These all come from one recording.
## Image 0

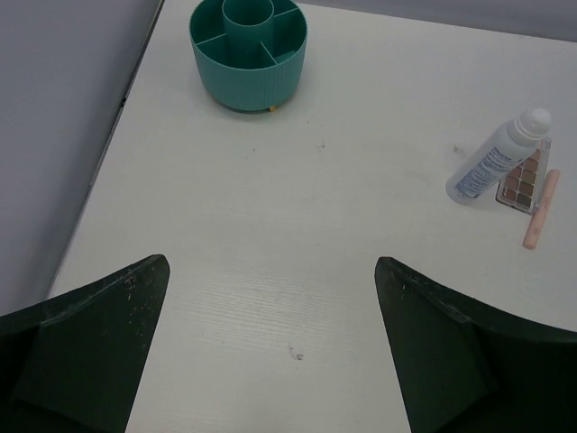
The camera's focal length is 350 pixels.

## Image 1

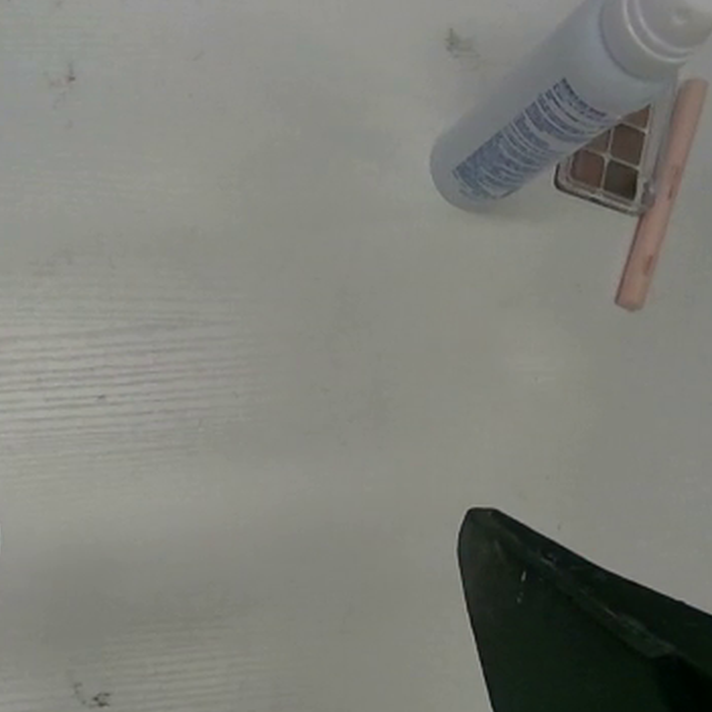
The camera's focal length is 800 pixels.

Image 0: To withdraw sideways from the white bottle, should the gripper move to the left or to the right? Left.
